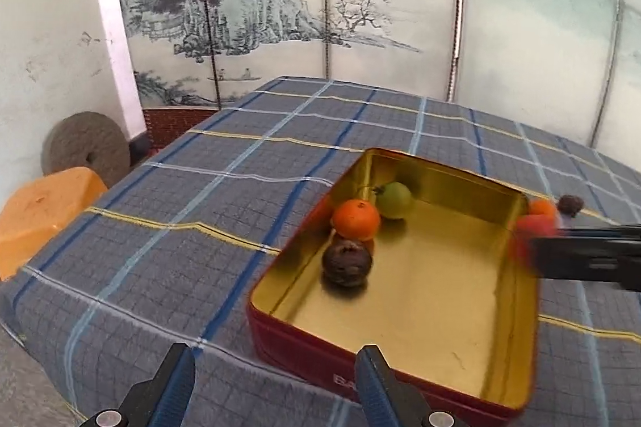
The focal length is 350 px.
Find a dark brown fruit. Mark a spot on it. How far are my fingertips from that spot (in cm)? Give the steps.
Where the fingertips would meet: at (271, 350), depth ≈ 13.1 cm
Dark brown fruit: at (347, 262), depth ≈ 25.7 cm
Forward = object depth - fingertip depth = 25.7 - 13.1 = 12.6 cm
Right of the fingertips ≈ 5.6 cm
Down from the fingertips ≈ -3.2 cm
Distance = √(forward² + right² + down²) = √(12.6² + 5.6² + (-3.2)²) = 14.2 cm
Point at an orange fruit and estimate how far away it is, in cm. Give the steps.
Position in the image: (355, 218)
Edge pixels: (333, 212), (379, 227)
Span in pixels = √((379 - 333)² + (227 - 212)²) = 48 px
True span ≈ 4.2 cm
Depth = focal length · true span / span in pixels = 350 · 4.2 / 48 = 30.6 cm
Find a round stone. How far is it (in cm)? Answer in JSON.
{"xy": [84, 149], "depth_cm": 138.3}
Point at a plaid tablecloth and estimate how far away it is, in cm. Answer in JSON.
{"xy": [170, 267], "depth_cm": 29.3}
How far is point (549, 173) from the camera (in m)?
0.396
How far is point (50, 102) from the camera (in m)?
1.211
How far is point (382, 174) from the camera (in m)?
0.345
